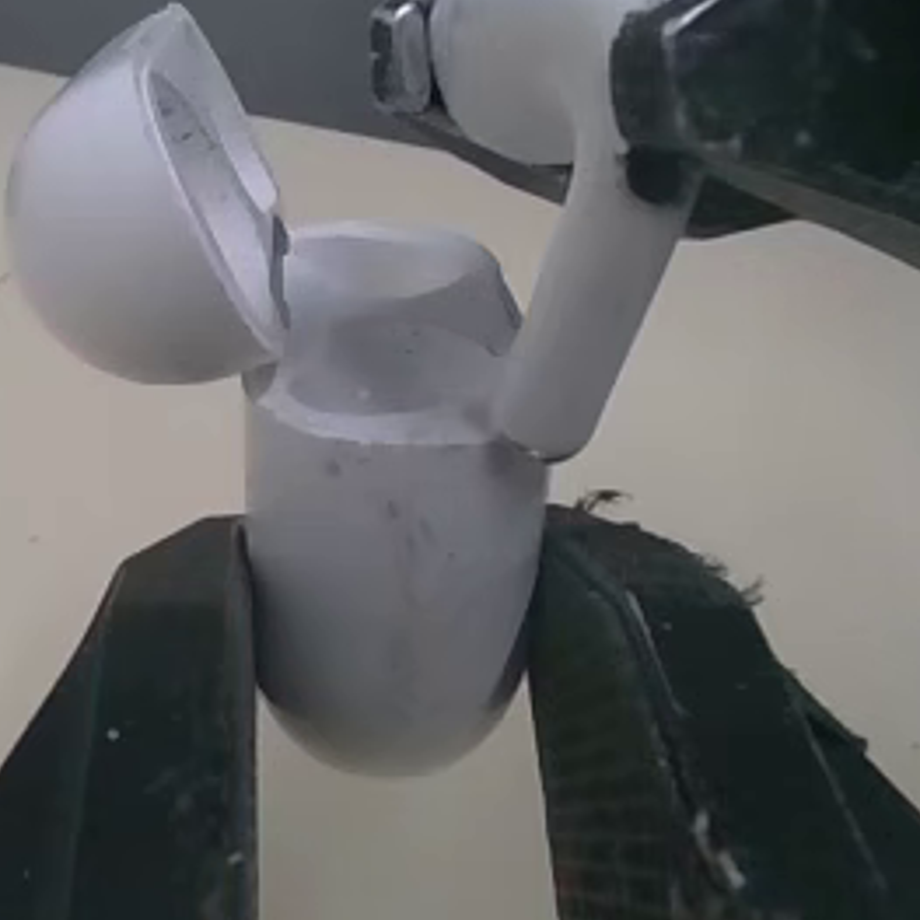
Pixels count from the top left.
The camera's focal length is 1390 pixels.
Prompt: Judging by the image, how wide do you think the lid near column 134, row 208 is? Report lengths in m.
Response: about 0.018 m

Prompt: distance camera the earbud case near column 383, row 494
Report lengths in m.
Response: about 0.081 m

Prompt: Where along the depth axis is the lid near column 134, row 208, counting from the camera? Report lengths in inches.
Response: about 3.0 in

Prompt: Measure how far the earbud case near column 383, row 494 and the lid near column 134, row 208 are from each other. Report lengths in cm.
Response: about 2.2 cm

